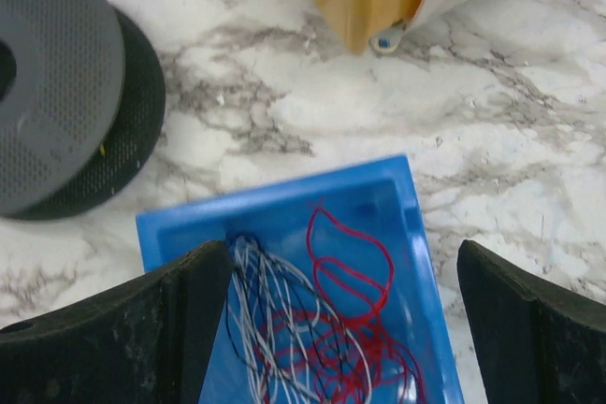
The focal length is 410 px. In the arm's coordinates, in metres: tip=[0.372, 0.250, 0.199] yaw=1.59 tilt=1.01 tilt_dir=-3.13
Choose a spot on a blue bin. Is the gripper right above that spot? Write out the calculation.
Blue bin: at (366, 193)
Where the gripper would land: (348, 253)
Error right in the picture ≈ 0.013 m
Error up in the picture ≈ 0.035 m
Picture right, in the arm's axes = (cos(yaw), sin(yaw)) = (cos(1.59), sin(1.59)) = (-0.019, 1.000)
Picture up, in the arm's axes = (-sin(yaw), cos(yaw)) = (-1.000, -0.019)
Move = error right * picture right + error up * picture up = 0.013 * (-0.019, 1.000) + 0.035 * (-1.000, -0.019) = (-0.035, 0.012) m
Target = tip + move = (0.372, 0.250) + (-0.035, 0.012) = (0.337, 0.262) m
Distance to move = sqrt((-0.035)^2 + 0.012^2) = 0.037 m
Lined up (within 0.02 m)? 0.037 >= 0.02, so no
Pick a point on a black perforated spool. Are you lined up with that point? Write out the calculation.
Black perforated spool: at (109, 171)
Where the gripper would land: (348, 253)
Error right in the picture ≈ -0.194 m
Error up in the picture ≈ 0.067 m
Picture right, in the arm's axes = (cos(yaw), sin(yaw)) = (cos(1.59), sin(1.59)) = (-0.019, 1.000)
Picture up, in the arm's axes = (-sin(yaw), cos(yaw)) = (-1.000, -0.019)
Move = error right * picture right + error up * picture up = -0.194 * (-0.019, 1.000) + 0.067 * (-1.000, -0.019) = (-0.063, -0.195) m
Target = tip + move = (0.372, 0.250) + (-0.063, -0.195) = (0.309, 0.055) m
Distance to move = sqrt((-0.063)^2 + (-0.195)^2) = 0.205 m
Lined up (within 0.02 m)? 0.205 >= 0.02, so no
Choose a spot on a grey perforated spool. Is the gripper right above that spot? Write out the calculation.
Grey perforated spool: at (30, 138)
Where the gripper would land: (348, 253)
Error right in the picture ≈ -0.210 m
Error up in the picture ≈ 0.076 m
Picture right, in the arm's axes = (cos(yaw), sin(yaw)) = (cos(1.59), sin(1.59)) = (-0.019, 1.000)
Picture up, in the arm's axes = (-sin(yaw), cos(yaw)) = (-1.000, -0.019)
Move = error right * picture right + error up * picture up = -0.210 * (-0.019, 1.000) + 0.076 * (-1.000, -0.019) = (-0.072, -0.211) m
Target = tip + move = (0.372, 0.250) + (-0.072, -0.211) = (0.300, 0.039) m
Distance to move = sqrt((-0.072)^2 + (-0.211)^2) = 0.223 m
Lined up (within 0.02 m)? 0.223 >= 0.02, so no
